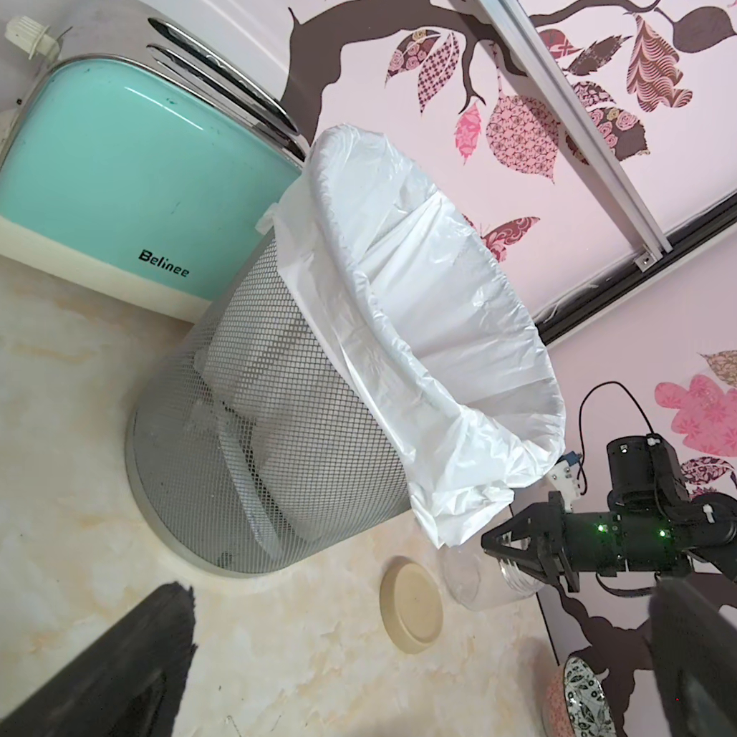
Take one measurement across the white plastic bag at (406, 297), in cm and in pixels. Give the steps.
Real size: about 22.4 cm
Edge pixels: (317, 139), (513, 487)
Apparent size = sqrt((513 - 317)^2 + (487 - 139)^2) = 399 px
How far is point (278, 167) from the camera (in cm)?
42.1
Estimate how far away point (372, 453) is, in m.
0.298
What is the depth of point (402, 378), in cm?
24.3
